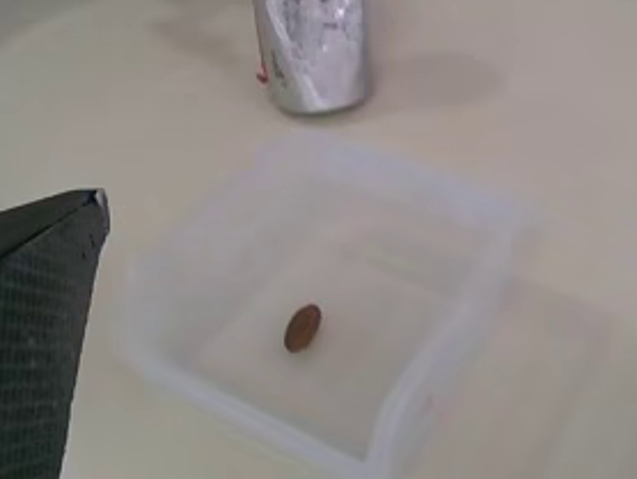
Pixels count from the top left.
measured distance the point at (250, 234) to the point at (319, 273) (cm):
3.7
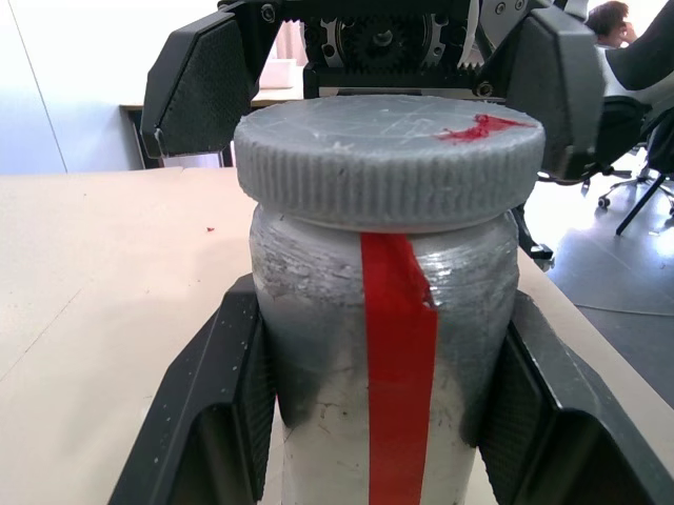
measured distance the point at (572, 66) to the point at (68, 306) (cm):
35.9
